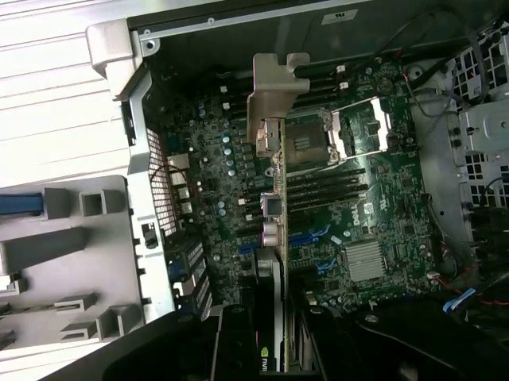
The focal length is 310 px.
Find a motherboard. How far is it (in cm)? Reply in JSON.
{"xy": [215, 167], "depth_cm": 38.7}
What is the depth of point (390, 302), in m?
0.391
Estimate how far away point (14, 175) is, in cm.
40.7
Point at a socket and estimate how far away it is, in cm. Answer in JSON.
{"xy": [318, 140], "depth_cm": 38.6}
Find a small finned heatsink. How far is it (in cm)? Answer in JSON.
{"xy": [363, 260], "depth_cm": 38.7}
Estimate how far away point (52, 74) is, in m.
0.403
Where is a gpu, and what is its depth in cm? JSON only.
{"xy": [270, 270], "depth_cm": 14.4}
